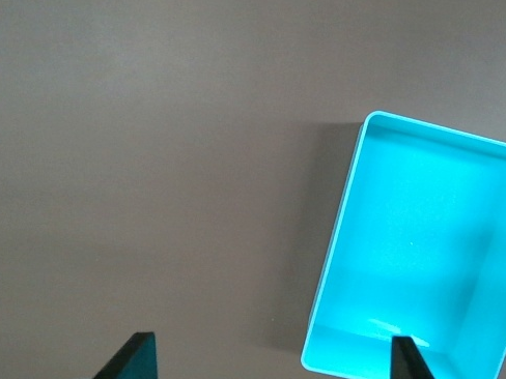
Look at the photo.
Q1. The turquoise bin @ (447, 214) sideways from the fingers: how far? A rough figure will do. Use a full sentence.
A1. The lateral move that lines the hand up with the turquoise bin @ (447, 214) is 22 centimetres right.

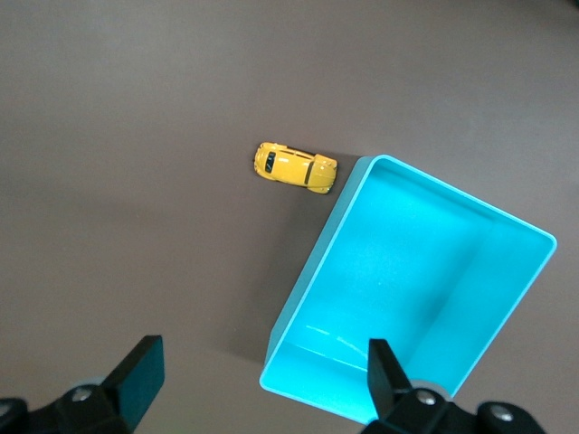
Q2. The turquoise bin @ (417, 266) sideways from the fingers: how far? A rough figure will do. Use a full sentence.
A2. The lateral move that lines the hand up with the turquoise bin @ (417, 266) is 20 centimetres right.

